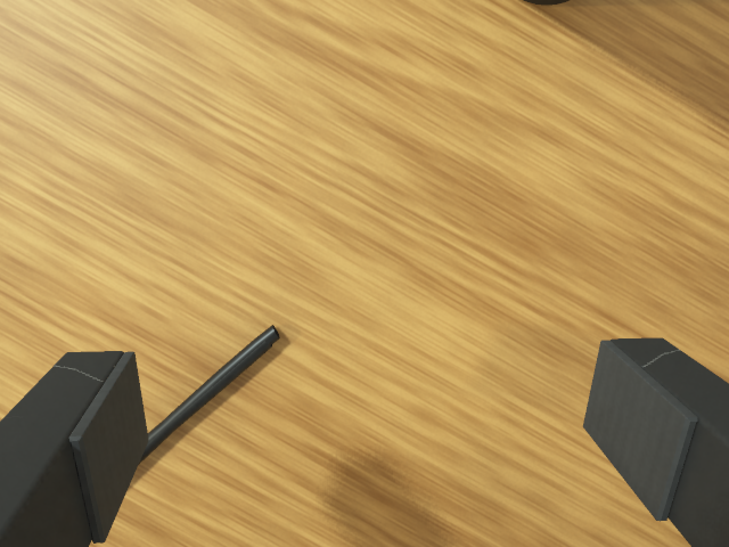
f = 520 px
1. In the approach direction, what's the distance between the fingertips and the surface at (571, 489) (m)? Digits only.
0.032
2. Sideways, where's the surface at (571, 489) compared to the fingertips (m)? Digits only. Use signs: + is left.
-0.061
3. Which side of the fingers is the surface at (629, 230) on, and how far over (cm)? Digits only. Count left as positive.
-7.6
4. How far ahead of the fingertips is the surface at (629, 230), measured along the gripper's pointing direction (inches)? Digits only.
2.2
